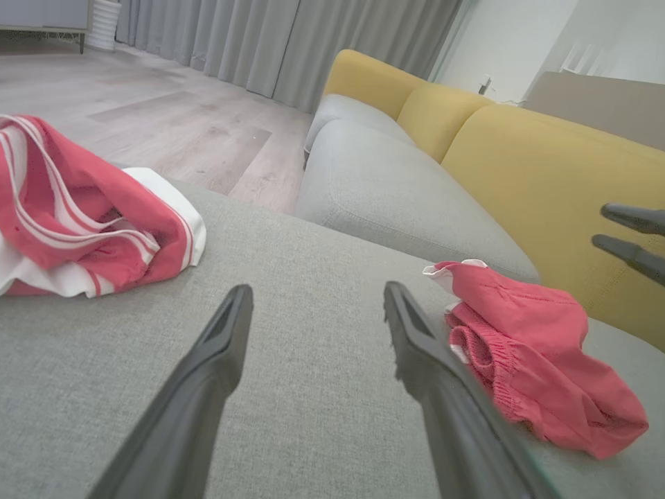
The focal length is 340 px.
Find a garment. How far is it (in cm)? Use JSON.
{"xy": [518, 321], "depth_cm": 29.1}
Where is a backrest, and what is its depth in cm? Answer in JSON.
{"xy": [542, 167], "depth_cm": 96.6}
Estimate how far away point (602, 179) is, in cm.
76.6
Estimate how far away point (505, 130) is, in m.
1.226
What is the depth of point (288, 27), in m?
3.236
